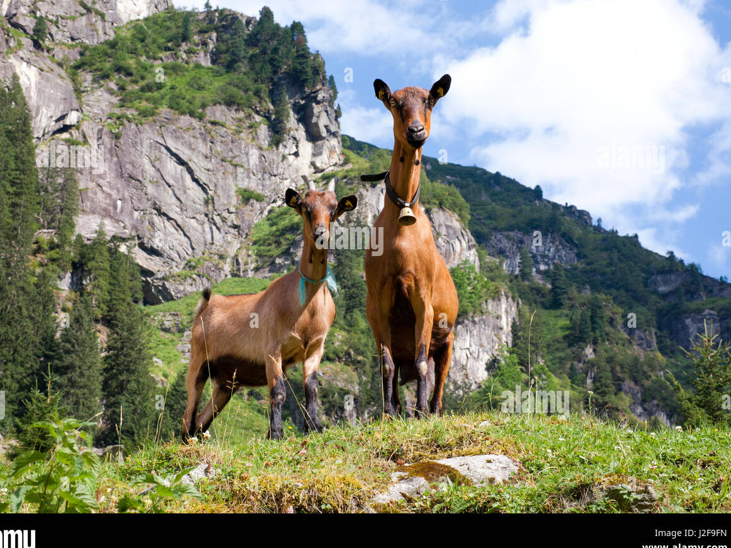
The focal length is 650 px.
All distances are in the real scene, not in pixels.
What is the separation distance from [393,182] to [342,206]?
3.49ft

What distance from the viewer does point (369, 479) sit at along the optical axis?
5.97 metres

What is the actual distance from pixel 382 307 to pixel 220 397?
11.0 feet

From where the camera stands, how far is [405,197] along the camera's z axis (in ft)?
27.7

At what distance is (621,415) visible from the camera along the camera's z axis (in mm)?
14255

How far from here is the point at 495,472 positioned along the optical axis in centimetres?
580

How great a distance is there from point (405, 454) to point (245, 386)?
3.97 m

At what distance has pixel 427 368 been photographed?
27.3 feet

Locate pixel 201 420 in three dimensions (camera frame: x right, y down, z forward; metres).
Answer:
(-2.52, 2.26, 9.94)

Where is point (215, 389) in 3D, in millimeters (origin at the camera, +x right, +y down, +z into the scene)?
(-2369, 1820, 10202)

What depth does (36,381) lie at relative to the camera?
48465mm

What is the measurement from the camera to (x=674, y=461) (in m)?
6.34

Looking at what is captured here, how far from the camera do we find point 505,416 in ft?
26.7

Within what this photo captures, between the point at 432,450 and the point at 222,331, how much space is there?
4.59m

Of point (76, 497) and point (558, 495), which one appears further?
point (558, 495)

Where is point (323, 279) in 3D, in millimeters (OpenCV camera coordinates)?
(-596, 72, 9262)

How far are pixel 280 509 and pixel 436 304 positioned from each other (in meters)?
3.91

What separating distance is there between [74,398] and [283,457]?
47.8 metres

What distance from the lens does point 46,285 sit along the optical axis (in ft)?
217
